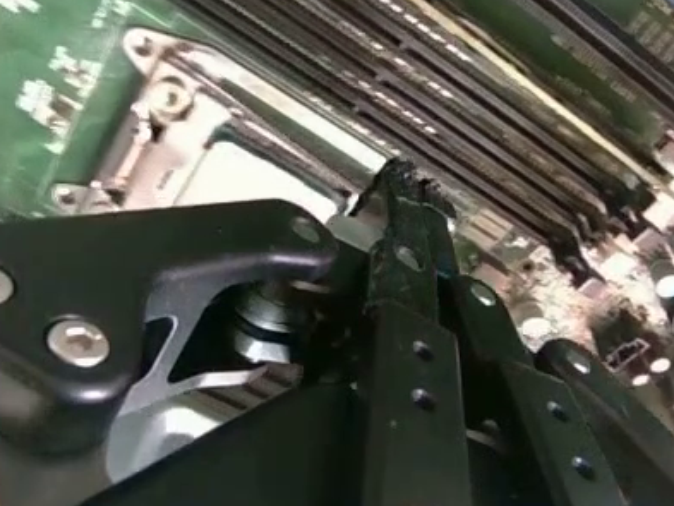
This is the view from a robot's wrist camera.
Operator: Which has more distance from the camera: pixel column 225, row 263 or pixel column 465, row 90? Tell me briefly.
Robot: Pixel column 465, row 90, by depth.
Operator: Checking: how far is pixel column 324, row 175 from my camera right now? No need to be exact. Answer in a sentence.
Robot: It's about 19 cm away.
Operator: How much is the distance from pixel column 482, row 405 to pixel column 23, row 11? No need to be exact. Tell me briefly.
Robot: Roughly 15 cm.
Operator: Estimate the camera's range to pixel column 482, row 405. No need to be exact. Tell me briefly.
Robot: Close to 10 cm.
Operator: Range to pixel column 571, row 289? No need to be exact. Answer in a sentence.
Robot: It's about 21 cm away.
